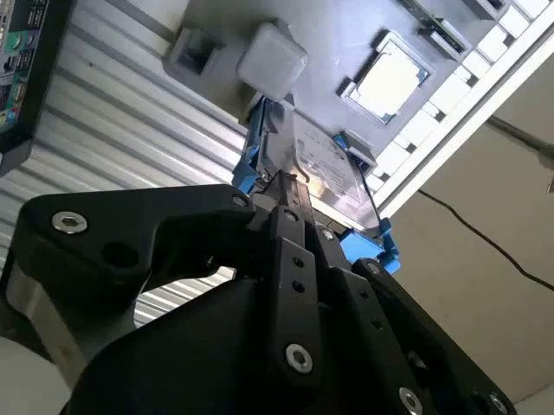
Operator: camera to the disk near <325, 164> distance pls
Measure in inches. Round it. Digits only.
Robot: 10
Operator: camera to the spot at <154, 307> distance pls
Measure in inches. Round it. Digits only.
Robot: 18
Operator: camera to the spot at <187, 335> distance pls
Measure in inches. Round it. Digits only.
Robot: 3
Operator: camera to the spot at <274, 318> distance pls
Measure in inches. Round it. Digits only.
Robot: 3
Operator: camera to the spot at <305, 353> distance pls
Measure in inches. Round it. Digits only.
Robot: 3
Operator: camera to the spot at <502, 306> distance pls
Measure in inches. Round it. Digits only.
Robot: 66
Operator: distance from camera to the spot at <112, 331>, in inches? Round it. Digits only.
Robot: 3
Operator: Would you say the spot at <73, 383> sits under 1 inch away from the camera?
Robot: No.
